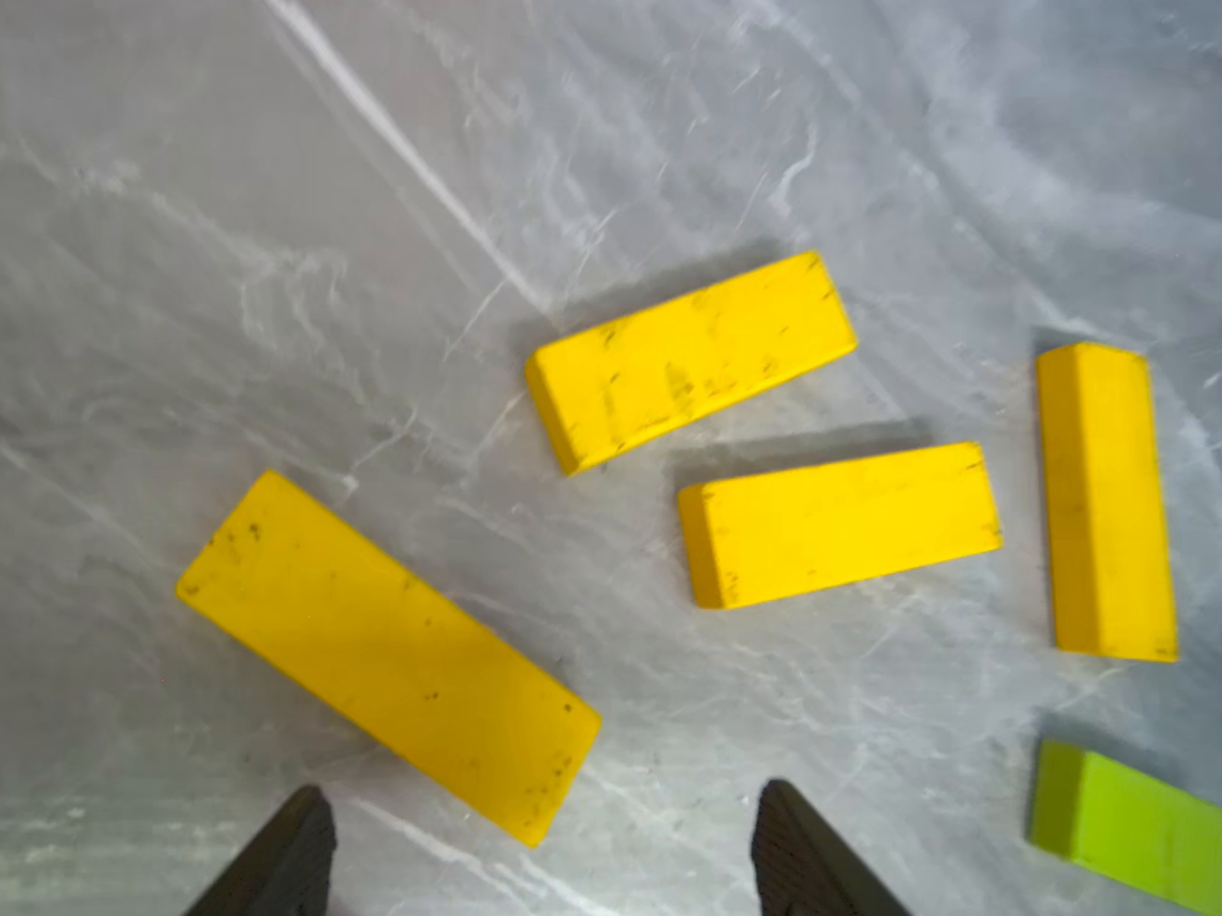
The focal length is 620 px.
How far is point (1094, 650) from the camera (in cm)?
18.3
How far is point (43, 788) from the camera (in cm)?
12.5
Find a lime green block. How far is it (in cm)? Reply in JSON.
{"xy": [1118, 823], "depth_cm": 17.3}
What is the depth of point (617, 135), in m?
0.18
